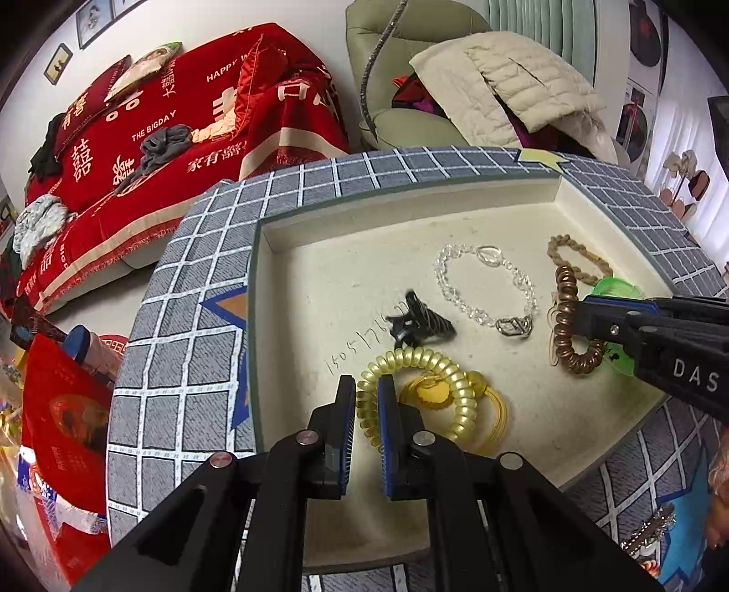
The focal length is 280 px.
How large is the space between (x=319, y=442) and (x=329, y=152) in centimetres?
81.0

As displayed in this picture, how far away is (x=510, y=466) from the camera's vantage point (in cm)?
6.2

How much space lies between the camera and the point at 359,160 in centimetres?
30.6

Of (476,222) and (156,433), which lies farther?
(476,222)

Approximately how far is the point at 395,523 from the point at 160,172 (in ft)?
3.818

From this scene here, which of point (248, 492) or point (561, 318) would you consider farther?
point (561, 318)

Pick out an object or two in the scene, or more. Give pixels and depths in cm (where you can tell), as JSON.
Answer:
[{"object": "tray", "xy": [410, 214], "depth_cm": 21.4}, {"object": "yellow coil ring", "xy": [413, 401]}]

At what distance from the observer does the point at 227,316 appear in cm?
18.1

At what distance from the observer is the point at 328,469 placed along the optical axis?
0.070m

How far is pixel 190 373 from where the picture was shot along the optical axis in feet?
0.509

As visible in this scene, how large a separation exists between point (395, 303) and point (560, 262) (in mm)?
134

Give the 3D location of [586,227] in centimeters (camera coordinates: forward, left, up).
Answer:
(20.3, -21.2, 8.2)

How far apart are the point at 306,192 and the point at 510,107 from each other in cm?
51.2

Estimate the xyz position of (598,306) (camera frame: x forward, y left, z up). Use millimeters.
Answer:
(107, -116, 3)

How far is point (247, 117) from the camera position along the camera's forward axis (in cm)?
71.4

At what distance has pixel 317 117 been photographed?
0.636 m

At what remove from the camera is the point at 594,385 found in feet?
0.401

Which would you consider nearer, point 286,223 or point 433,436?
point 433,436
